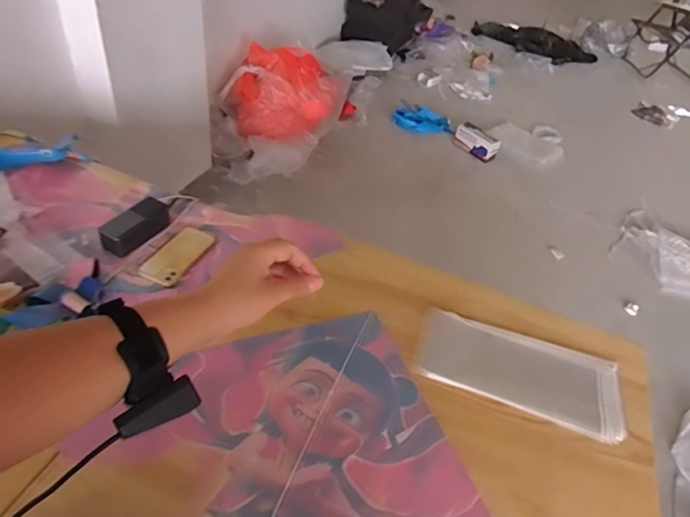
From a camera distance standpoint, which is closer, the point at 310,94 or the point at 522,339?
the point at 522,339

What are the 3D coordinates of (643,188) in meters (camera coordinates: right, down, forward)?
(1.363, -0.319, 2.268)

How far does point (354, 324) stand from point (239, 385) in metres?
0.226

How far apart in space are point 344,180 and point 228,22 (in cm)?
107.1

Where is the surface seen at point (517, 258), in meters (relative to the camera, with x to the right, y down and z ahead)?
(0.664, -0.002, 1.910)

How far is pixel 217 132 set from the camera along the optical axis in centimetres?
208.0

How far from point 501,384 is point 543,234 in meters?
1.353

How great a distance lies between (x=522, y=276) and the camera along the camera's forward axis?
184.8 cm

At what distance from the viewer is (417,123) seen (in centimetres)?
244.8

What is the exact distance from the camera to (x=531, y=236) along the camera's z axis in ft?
6.537

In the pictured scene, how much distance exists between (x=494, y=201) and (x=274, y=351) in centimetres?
158.2

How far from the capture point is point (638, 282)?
180.1cm

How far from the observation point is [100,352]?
1.297ft

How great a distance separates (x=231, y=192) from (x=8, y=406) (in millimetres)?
1651

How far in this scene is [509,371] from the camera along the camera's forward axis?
31.74 inches

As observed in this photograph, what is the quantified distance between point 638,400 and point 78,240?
3.364 ft

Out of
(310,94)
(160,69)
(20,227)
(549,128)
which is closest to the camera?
(20,227)

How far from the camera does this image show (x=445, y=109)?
277.5 cm

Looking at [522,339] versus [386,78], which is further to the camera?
[386,78]

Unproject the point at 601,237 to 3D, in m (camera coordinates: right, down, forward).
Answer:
(1.025, -0.084, 1.990)

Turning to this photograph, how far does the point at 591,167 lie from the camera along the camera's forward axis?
2.347 m

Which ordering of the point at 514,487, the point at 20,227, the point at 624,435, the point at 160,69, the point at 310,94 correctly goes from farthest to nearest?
1. the point at 310,94
2. the point at 160,69
3. the point at 20,227
4. the point at 624,435
5. the point at 514,487

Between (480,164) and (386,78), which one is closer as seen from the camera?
(480,164)
